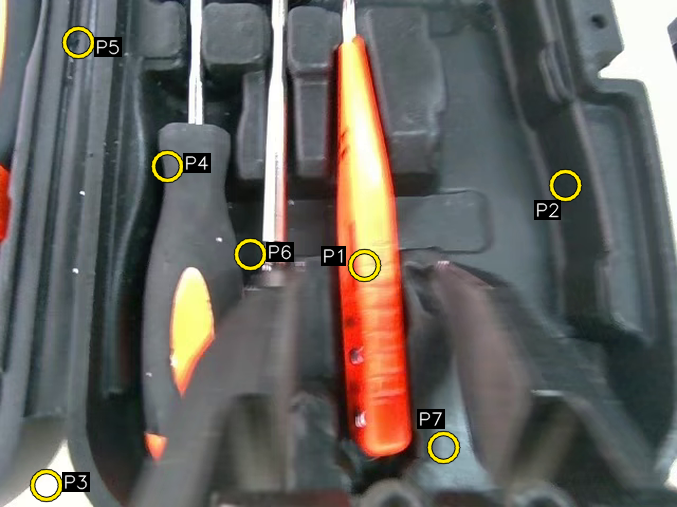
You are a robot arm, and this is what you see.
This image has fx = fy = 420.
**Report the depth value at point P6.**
Approx. 11.0 cm.

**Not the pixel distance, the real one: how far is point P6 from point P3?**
Approx. 7.8 cm.

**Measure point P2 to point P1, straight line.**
Approx. 6.8 cm.

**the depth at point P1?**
Approx. 9.8 cm.

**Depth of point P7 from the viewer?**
Approx. 9.4 cm.

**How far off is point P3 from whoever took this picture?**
Approx. 10.5 cm.

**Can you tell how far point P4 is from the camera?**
Approx. 10.3 cm.

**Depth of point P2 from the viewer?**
Approx. 12.1 cm.

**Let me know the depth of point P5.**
Approx. 10.4 cm.

